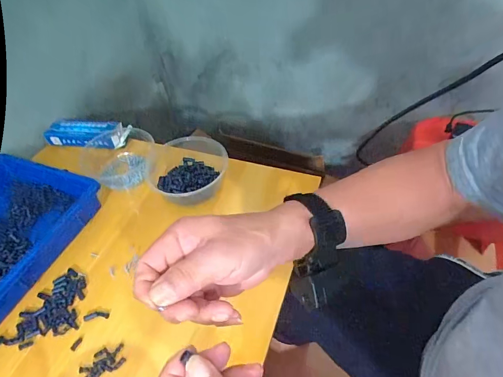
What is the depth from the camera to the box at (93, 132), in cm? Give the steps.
Edge pixels: (44, 131), (127, 136)
True size across the view: about 17.2 cm
Apparent size = sqrt((127 - 44)^2 + (136 - 131)^2) = 83 px
Focal length: about 330 px
Distance from the camera = focal length * true size / apparent size = 330 * 17.2 / 83 = 68.4 cm
